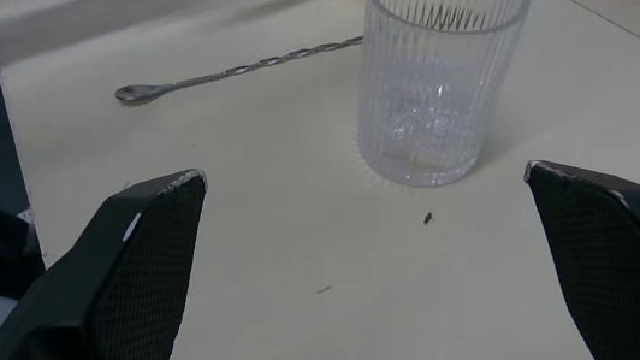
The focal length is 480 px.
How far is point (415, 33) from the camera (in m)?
0.186
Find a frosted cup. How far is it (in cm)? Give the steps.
Position in the image: (444, 12)
Edge pixels: (364, 45), (498, 91)
Size in the image = √((498 - 364)² + (91 - 45)²) = 142 px
Actual size ≈ 6.3 cm
Distance from the camera = focal length × actual size / size in the image = 480 × 6.3 / 142 = 21.3 cm
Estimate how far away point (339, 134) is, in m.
0.270
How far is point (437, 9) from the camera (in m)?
0.235
